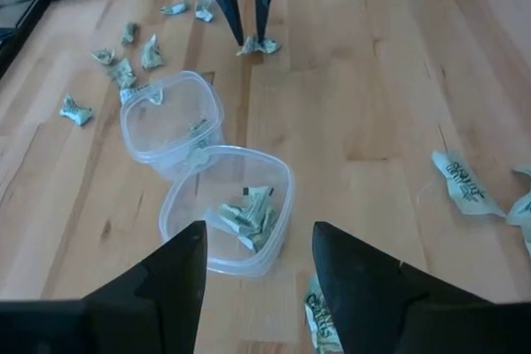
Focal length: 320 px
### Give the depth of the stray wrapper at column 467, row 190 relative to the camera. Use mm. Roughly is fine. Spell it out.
two hundred twenty-three millimetres

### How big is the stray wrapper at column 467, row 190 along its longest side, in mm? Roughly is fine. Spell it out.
fifty-six millimetres

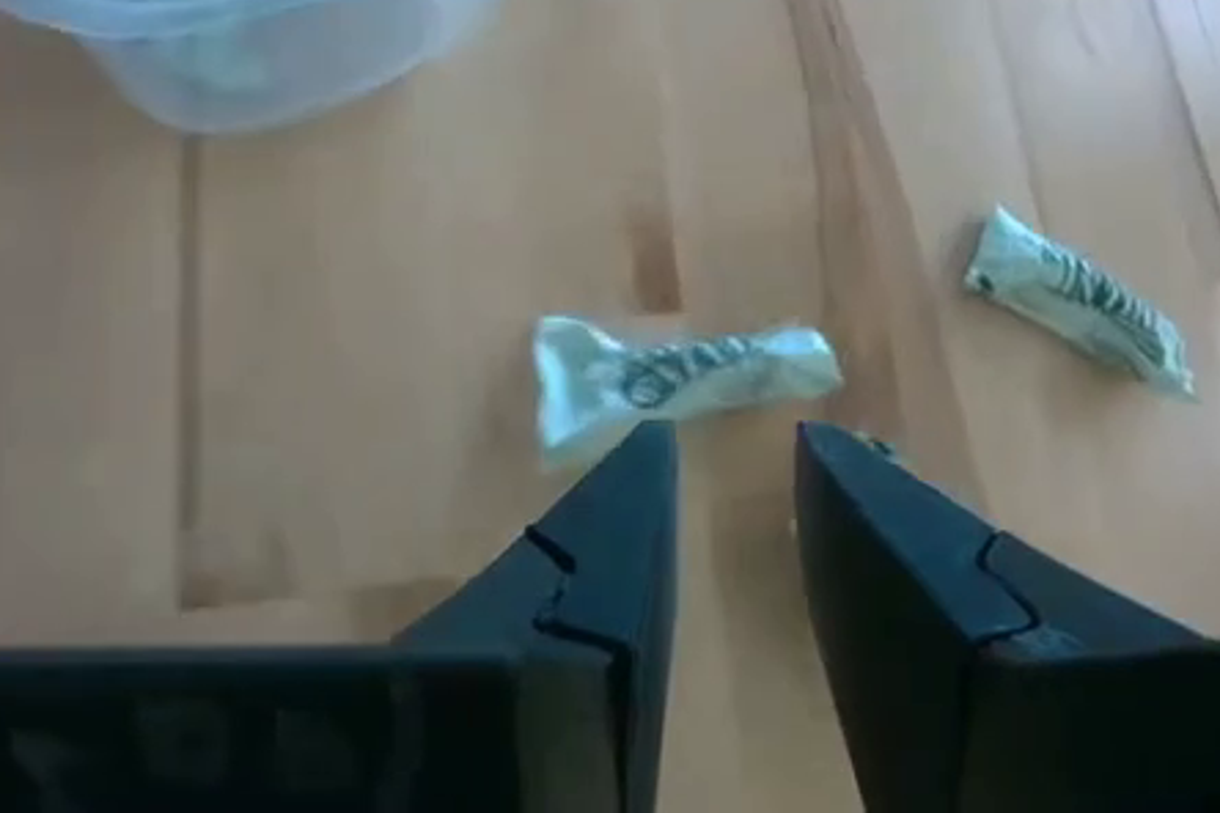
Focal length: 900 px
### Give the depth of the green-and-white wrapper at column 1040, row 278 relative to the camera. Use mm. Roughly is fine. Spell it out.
one hundred eighty-seven millimetres

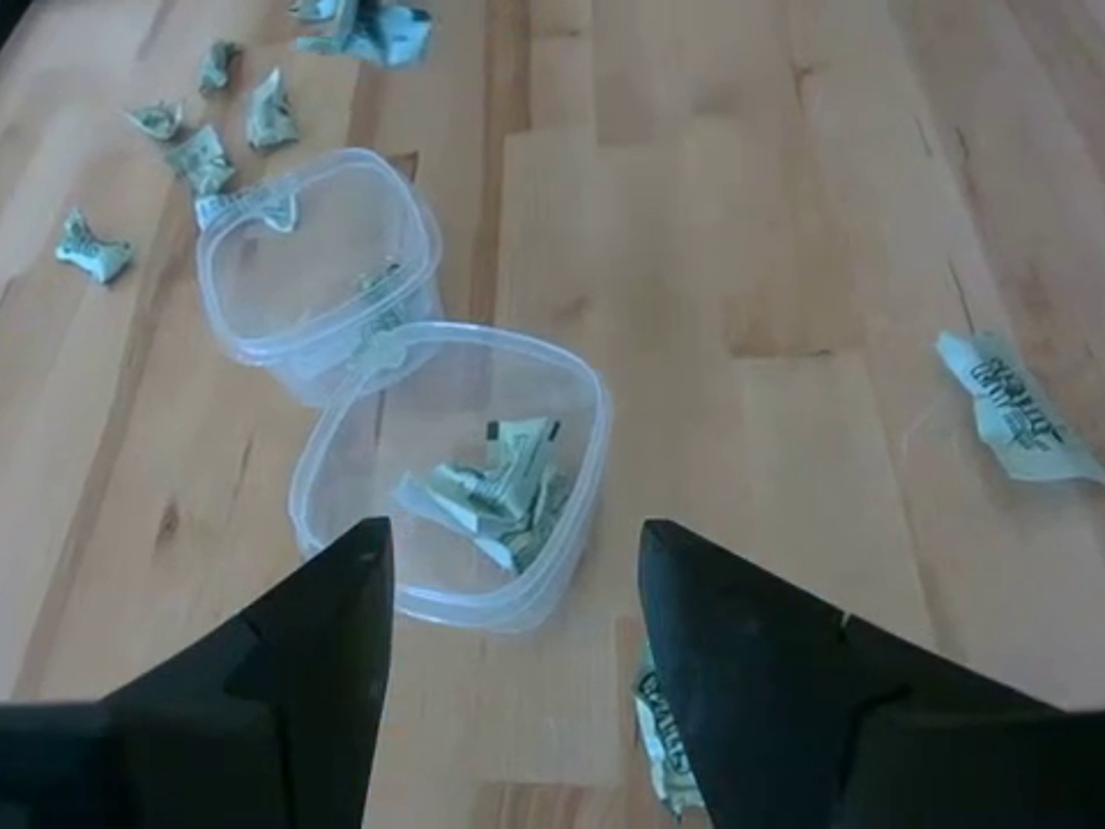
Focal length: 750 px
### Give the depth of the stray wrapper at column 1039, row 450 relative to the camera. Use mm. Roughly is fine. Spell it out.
two hundred thirteen millimetres

